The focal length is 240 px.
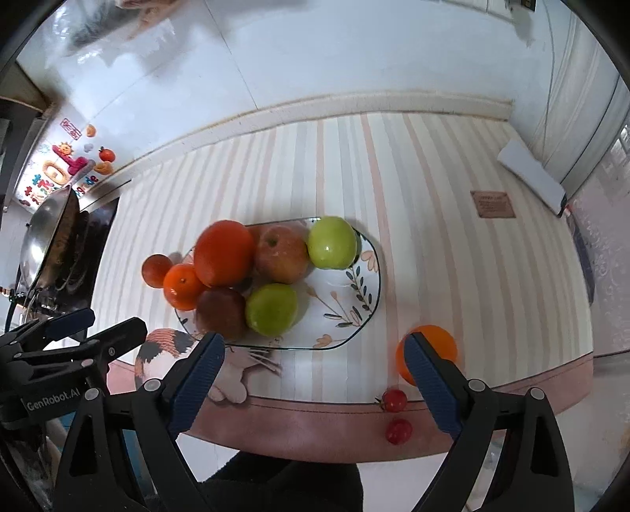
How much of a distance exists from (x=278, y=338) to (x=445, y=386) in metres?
0.214

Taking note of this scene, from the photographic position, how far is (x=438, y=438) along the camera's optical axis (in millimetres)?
199

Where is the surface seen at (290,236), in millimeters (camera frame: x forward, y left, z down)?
(252, 24, -32)

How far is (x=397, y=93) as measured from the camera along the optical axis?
0.350 m

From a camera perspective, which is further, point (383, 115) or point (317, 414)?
point (383, 115)

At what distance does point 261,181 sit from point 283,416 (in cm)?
34.7

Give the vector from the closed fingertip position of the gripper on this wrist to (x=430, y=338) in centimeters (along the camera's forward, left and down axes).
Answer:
(7.7, -11.0, 3.2)

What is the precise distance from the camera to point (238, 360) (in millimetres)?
280

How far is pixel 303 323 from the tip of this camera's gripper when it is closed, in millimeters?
147

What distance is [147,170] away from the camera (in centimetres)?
49.7

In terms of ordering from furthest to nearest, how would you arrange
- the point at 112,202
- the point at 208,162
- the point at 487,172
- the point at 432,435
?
1. the point at 112,202
2. the point at 208,162
3. the point at 487,172
4. the point at 432,435

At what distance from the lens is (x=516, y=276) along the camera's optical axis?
0.240 m

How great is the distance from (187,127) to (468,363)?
2.113 feet

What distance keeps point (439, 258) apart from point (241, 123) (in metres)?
0.436

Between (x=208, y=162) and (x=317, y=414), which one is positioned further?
(x=208, y=162)

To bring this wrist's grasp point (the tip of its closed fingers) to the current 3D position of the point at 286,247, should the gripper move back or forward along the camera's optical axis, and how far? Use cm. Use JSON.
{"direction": "forward", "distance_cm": 11.7}

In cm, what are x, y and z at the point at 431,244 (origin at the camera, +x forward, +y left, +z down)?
(28.3, -15.0, -2.9)

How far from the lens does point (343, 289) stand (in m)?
0.278

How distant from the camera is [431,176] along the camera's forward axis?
31.8 centimetres

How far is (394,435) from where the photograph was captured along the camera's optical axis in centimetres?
19.7

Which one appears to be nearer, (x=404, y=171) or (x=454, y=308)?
(x=454, y=308)

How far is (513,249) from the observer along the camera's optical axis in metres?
0.252

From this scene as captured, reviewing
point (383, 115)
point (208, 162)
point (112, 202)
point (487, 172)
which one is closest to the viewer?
point (487, 172)

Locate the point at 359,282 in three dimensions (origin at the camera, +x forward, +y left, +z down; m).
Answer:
(0.273, -0.052, 0.017)

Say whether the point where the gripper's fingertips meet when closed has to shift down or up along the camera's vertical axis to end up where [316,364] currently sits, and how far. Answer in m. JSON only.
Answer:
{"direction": "down", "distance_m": 0.074}

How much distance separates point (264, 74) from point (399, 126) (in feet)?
0.853

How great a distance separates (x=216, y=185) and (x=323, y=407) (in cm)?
39.4
